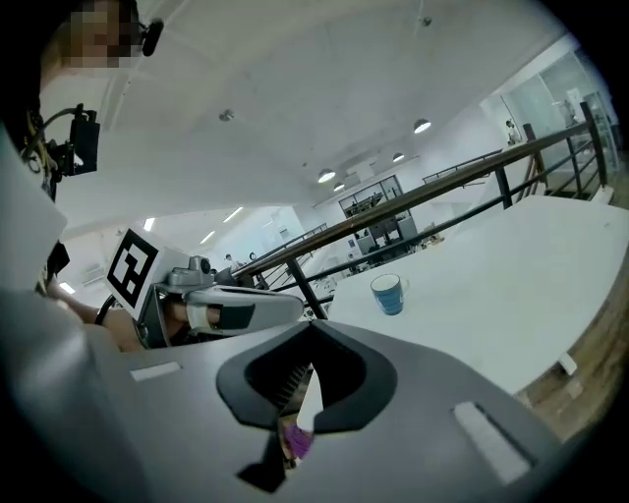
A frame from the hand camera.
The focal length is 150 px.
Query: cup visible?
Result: Yes.
